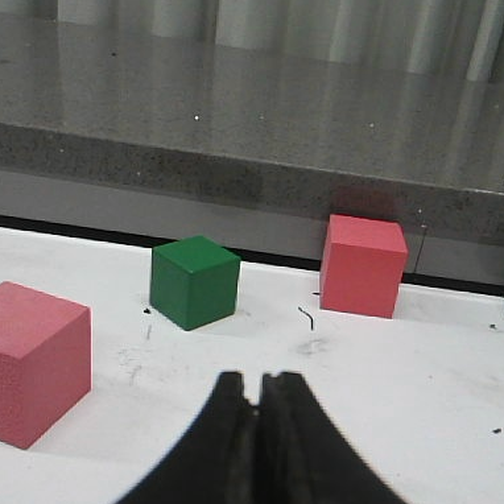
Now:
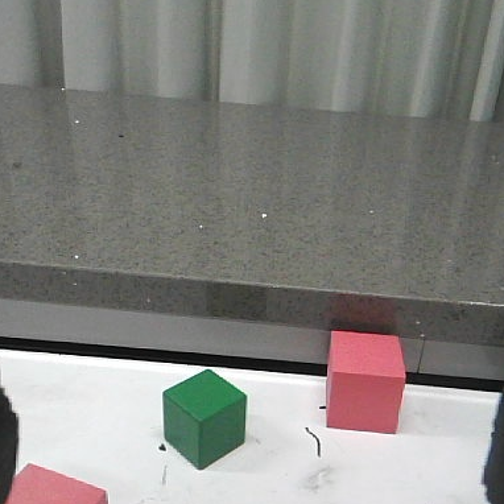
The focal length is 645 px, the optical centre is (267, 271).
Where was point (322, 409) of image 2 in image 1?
[316, 294]
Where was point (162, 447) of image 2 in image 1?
[147, 311]
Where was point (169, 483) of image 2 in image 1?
[153, 339]
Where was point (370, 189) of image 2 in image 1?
[369, 111]
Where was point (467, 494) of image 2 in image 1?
[467, 369]
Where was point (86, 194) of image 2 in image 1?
[76, 86]
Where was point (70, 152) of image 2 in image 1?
[60, 59]
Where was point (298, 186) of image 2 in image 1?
[297, 102]
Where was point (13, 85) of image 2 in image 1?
[4, 12]
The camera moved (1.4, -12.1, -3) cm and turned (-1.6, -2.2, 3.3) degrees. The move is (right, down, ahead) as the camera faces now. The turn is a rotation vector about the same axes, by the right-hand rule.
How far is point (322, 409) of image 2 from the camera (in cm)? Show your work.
Same point in image 1: (316, 294)
Lens distortion: small
With the camera's turn undone = (316, 294) rotated by (1.6, 2.2, -3.3) degrees = (342, 272)
Shift in y = 272 - 409 = -137 px
Pixels from centre = 272 - 271 = 1 px
Depth = (focal length × move down - pixels from centre × move ahead) / shift = (645 × (-12.1) - 1 × (-3)) / (-137) = (-7804.5 - (-3)) / (-137) = -7801.5 / (-137) = 56.9 cm
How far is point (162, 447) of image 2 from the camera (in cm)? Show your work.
Same point in image 1: (147, 311)
Lens distortion: small
With the camera's turn undone = (147, 311) rotated by (1.6, 2.2, -3.3) degrees = (175, 299)
Shift in y = 299 - 447 = -148 px
Pixels from centre = 299 - 271 = 28 px
Depth = (focal length × move down - pixels from centre × move ahead) / shift = (645 × (-12.1) - 28 × (-3)) / (-148) = (-7804.5 - (-84)) / (-148) = -7720.5 / (-148) = 52.2 cm
